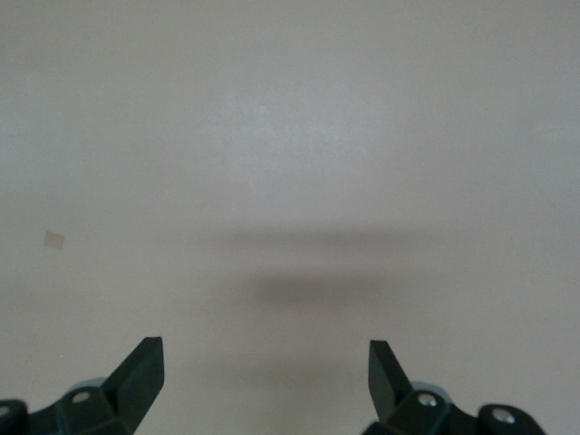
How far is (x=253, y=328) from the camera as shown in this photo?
55.8 cm

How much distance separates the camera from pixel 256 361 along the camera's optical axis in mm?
565

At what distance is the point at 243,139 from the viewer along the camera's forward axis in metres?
0.519

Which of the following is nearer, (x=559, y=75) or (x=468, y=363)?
(x=559, y=75)

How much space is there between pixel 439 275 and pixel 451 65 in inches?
12.24

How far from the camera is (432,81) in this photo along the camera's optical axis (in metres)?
0.505

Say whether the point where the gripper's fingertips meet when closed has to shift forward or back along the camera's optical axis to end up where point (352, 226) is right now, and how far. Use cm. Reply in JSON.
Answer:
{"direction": "forward", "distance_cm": 37.0}

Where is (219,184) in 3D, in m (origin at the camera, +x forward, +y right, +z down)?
(0.528, -0.109, -0.052)

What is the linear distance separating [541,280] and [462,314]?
0.132 m

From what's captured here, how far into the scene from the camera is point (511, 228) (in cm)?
53.1

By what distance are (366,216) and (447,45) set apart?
0.270 metres

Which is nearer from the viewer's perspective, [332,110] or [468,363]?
[332,110]

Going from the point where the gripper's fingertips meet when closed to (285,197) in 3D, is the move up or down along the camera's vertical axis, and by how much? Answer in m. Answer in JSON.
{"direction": "up", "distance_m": 0.093}

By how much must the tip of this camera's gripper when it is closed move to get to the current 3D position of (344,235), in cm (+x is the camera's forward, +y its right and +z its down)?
(37.2, 9.1, -3.5)

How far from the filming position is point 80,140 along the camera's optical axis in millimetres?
523

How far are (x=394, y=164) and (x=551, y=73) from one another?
25.7 centimetres

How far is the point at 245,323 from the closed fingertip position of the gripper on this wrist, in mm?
412

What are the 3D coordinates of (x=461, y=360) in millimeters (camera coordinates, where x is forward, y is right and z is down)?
(559, 273, 227)

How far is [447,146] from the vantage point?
20.33 inches

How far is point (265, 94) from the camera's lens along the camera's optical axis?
0.511 metres

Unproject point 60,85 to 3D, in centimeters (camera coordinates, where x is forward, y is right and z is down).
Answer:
(51.3, -34.3, -19.7)

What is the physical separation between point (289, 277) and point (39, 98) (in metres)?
0.460

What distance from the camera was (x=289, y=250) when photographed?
21.23 inches

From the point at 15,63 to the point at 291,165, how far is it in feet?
1.411

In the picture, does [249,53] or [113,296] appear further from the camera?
[113,296]
